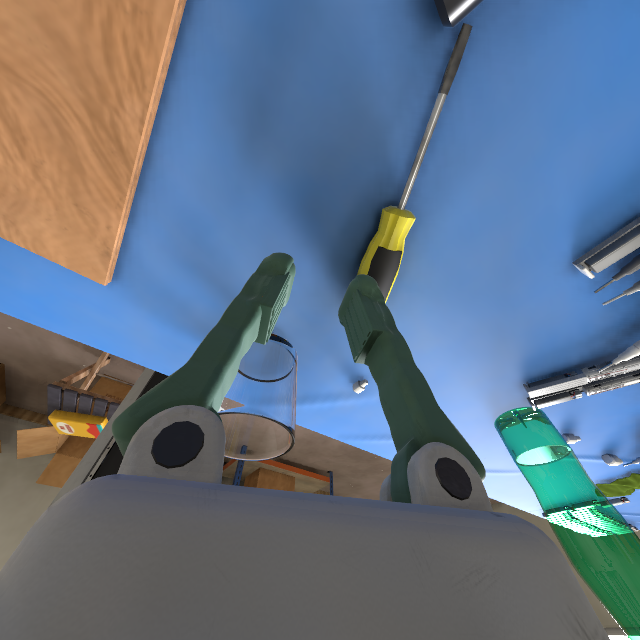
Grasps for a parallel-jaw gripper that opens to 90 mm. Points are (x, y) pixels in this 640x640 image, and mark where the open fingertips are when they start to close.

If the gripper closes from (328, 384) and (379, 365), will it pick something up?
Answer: No

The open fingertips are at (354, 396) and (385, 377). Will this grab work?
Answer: No

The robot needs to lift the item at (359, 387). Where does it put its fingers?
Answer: [[351, 376], [368, 387]]

